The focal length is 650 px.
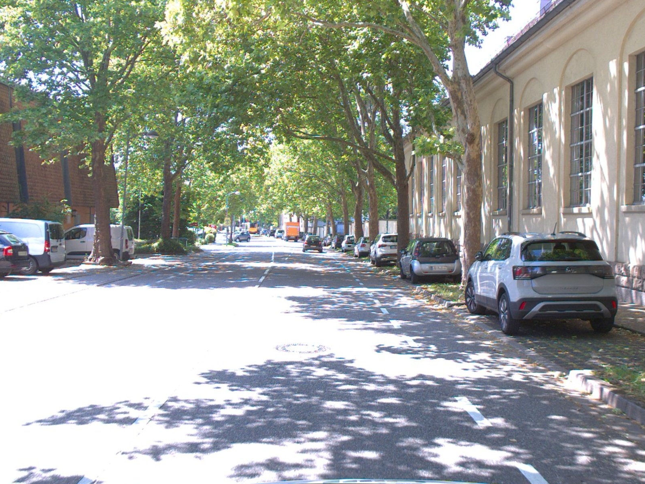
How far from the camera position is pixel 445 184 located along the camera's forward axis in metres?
33.7

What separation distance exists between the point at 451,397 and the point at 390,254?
26762 millimetres

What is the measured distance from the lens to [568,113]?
18194 millimetres

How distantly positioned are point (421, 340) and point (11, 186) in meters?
25.4

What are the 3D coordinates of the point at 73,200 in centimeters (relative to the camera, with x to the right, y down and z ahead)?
(-1410, -222, 3717)

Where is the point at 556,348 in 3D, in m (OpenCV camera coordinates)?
(3.36, 1.45, 9.26)

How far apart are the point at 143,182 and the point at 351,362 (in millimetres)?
50548

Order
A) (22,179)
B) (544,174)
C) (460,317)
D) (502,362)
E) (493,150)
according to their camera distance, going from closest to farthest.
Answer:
1. (502,362)
2. (460,317)
3. (544,174)
4. (493,150)
5. (22,179)

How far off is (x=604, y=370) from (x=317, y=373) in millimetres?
3290

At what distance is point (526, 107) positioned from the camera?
21432 mm

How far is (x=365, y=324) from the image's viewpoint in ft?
38.0

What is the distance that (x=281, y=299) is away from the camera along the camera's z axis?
16.1 meters

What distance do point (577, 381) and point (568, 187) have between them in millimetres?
12241

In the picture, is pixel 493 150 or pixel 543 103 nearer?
pixel 543 103

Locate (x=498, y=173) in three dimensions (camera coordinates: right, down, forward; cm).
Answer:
(689, -258, 2535)

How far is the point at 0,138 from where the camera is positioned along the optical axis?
95.7 ft

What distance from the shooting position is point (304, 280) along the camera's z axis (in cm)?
2300

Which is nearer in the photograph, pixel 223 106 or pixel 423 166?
pixel 223 106

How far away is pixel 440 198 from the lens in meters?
36.0

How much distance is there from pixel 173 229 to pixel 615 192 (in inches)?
1652

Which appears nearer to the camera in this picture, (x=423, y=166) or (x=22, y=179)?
(x=22, y=179)

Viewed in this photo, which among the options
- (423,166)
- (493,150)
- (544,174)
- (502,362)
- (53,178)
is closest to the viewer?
(502,362)

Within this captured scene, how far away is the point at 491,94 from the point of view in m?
25.3
